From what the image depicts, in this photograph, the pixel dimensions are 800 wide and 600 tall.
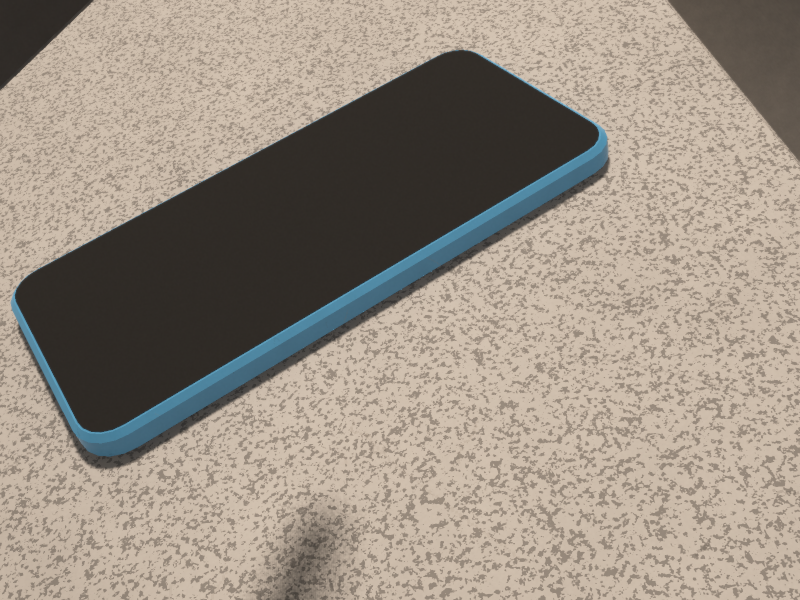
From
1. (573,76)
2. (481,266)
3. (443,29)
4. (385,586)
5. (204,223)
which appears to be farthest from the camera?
(443,29)

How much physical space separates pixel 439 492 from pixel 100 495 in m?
0.08

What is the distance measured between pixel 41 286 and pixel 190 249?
0.138ft

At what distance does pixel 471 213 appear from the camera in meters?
0.26

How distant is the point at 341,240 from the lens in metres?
0.26

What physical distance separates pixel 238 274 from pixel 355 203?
3.7cm

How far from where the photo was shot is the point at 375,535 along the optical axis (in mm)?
205

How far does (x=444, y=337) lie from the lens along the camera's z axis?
24.0cm

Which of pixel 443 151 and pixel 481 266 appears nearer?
pixel 481 266

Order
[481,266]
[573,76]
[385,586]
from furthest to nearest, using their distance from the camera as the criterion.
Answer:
[573,76] → [481,266] → [385,586]

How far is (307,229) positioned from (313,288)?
0.02 metres

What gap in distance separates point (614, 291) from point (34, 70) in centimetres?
25.4

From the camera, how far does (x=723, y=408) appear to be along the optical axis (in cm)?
20.9

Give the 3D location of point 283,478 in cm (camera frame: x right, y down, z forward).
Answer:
(-2.5, 3.9, 22.1)

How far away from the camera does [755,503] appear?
192 mm

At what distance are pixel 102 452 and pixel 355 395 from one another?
0.06 m

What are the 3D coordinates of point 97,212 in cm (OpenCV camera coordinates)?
(-9.2, -2.7, 30.9)

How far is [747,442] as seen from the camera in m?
0.20

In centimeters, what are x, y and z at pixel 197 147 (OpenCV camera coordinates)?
(-6.4, -4.9, 32.3)

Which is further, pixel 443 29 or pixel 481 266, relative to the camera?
pixel 443 29

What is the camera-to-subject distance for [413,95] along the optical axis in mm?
302

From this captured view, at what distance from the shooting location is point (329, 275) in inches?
9.93
